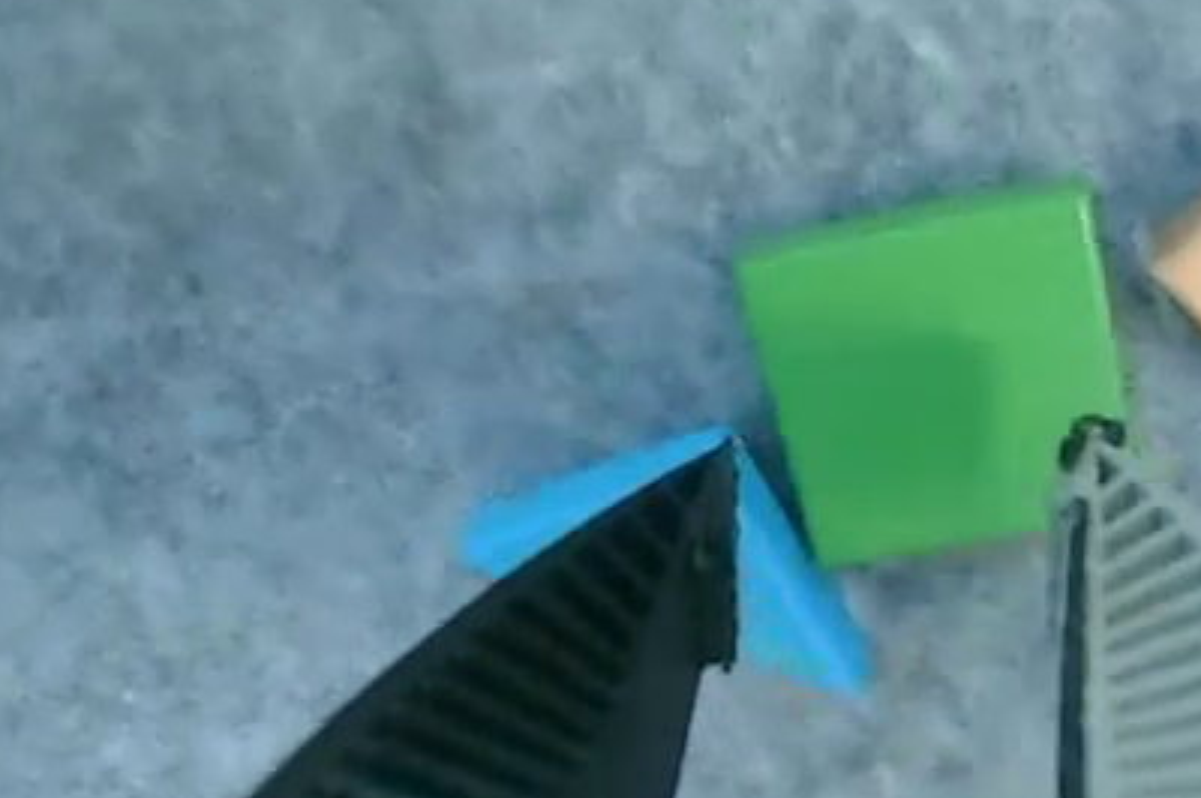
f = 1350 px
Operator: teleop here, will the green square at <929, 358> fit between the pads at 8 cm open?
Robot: Yes
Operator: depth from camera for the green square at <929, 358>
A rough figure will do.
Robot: Roughly 13 cm
